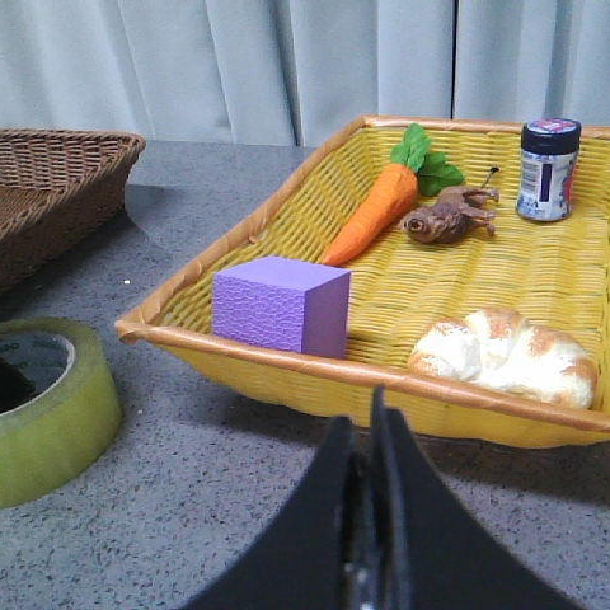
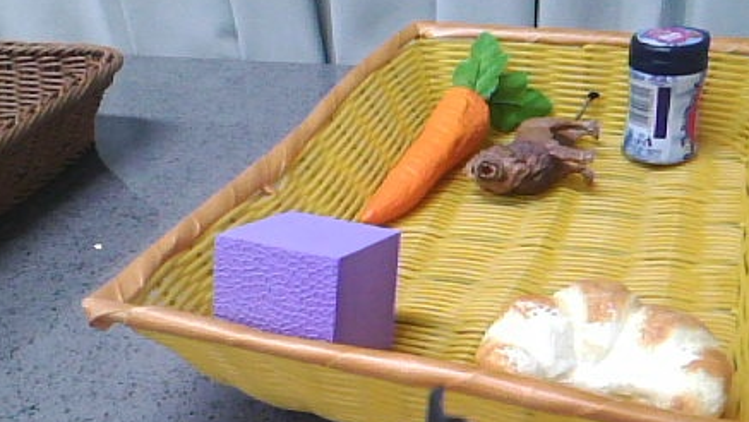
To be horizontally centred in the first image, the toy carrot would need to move left.
